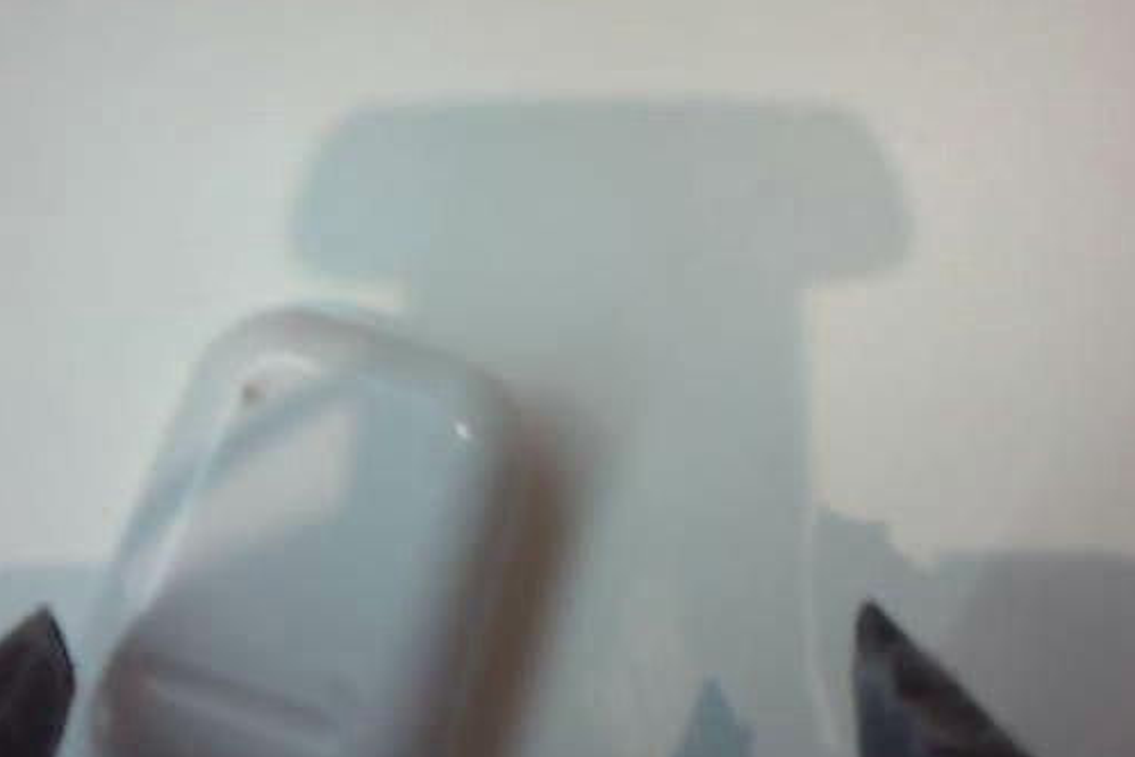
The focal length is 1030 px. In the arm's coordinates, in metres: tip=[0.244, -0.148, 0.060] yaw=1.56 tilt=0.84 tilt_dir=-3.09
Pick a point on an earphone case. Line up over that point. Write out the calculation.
Earphone case: pixel (301, 562)
Going straight down, the gripper lands at: (491, 639)
Error right in the picture ≈ -0.020 m
Error up in the picture ≈ 0.007 m
Picture right, in the arm's axes = (cos(yaw), sin(yaw)) = (cos(1.56), sin(1.56)) = (0.011, 1.000)
Picture up, in the arm's axes = (-sin(yaw), cos(yaw)) = (-1.000, 0.011)
Move = error right × picture right + error up × picture up = -0.020 × (0.011, 1.000) + 0.007 × (-1.000, 0.011) = (-0.007, -0.020) m
New position = tip + move = (0.244, -0.148) + (-0.007, -0.020) = (0.237, -0.168) m
Distance to move = √((-0.007)² + (-0.020)²) = 0.021 m
Lined up already (within 0.02 m)? 0.021 ≥ 0.02, so no
